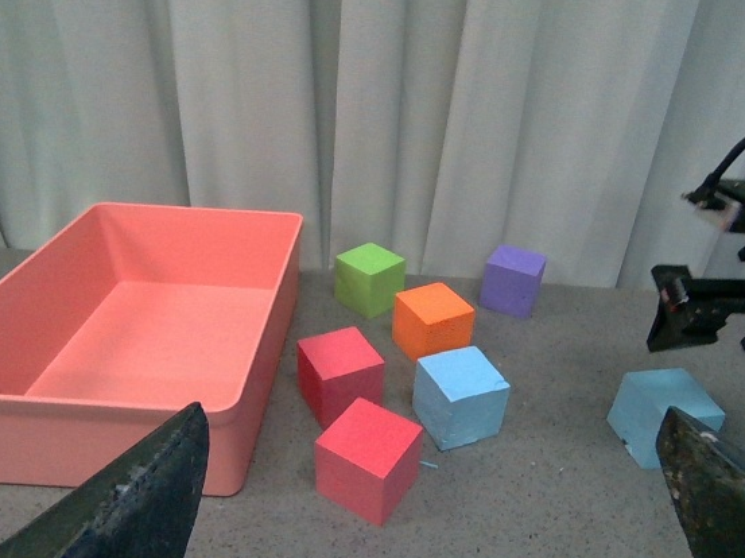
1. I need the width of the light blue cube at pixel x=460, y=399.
8.9 cm
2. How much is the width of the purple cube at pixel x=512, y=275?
6.8 cm
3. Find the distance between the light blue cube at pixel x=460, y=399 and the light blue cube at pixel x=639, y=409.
16.3 cm
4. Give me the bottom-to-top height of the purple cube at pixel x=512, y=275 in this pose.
6.4 cm
